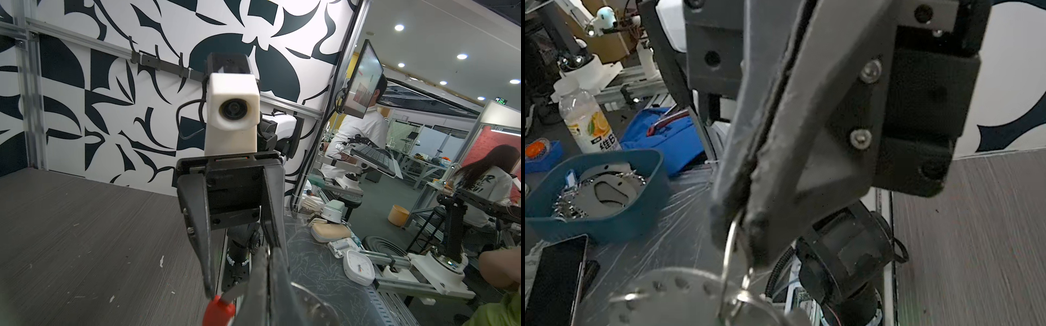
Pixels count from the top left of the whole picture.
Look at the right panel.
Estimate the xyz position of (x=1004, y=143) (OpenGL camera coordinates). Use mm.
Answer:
(351, 30, -719)

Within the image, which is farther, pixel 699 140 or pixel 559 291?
pixel 699 140

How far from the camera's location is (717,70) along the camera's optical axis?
161 mm

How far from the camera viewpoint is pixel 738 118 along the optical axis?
0.10 meters

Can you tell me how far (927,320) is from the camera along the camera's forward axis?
48.8 centimetres

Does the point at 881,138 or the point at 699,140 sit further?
the point at 699,140

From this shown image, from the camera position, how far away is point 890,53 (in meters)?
0.13

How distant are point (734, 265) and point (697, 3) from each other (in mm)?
90

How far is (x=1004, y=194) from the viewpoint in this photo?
0.59 meters

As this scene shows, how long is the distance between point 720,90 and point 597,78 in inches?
46.08

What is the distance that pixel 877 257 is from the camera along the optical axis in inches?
16.51

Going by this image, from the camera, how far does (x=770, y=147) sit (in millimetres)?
91

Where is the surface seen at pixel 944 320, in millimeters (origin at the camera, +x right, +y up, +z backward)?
(168, -154, -483)

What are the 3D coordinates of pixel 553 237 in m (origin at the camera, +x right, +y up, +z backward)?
(-0.372, -0.111, -0.718)

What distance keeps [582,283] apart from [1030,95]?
0.70 meters

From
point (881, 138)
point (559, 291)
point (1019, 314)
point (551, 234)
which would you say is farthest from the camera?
point (551, 234)

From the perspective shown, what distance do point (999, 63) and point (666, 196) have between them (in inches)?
22.03

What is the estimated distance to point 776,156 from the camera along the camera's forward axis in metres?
0.09

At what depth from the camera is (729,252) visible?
8.6 centimetres

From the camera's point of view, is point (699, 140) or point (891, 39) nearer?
point (891, 39)

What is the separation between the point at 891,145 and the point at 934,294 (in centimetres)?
40.8

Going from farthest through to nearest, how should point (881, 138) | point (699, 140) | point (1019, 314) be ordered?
1. point (699, 140)
2. point (1019, 314)
3. point (881, 138)

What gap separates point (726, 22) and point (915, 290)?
17.59 inches
